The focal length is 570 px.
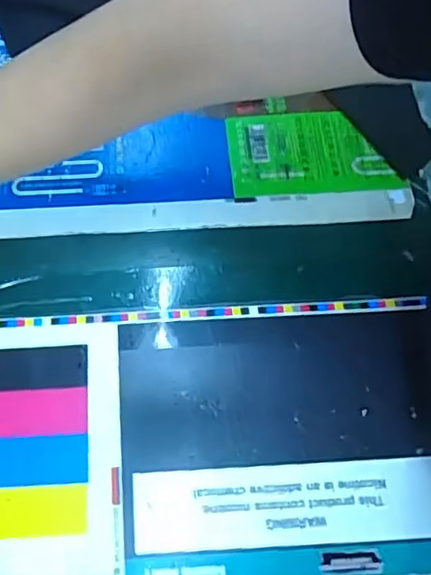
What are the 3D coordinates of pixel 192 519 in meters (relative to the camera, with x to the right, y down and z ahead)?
(-0.016, 0.130, 0.354)

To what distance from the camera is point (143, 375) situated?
37.2 cm

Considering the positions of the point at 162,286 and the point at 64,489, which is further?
the point at 162,286

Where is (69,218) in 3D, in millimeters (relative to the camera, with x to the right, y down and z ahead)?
(-105, -51, 395)

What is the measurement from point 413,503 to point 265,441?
8.8 cm

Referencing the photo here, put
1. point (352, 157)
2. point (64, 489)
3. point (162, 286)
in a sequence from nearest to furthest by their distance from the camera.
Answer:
point (64, 489), point (162, 286), point (352, 157)

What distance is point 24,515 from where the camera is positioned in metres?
0.34

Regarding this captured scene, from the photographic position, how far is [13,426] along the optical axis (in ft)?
1.16

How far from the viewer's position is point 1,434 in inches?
13.87

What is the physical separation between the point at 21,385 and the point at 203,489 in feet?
0.42

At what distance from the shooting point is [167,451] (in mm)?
362

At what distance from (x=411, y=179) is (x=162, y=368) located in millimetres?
229

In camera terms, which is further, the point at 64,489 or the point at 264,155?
the point at 264,155

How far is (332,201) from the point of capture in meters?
0.42

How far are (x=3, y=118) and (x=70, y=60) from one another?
0.05m

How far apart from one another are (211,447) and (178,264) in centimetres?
11.7

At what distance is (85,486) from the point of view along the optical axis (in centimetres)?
35.2

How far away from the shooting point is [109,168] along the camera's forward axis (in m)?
0.41

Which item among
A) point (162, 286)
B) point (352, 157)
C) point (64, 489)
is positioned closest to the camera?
point (64, 489)

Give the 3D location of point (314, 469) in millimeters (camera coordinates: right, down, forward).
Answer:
(56, 103, 367)

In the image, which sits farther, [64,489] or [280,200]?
[280,200]

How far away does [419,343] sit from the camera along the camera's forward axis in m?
0.39

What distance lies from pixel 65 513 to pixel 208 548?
0.274 feet
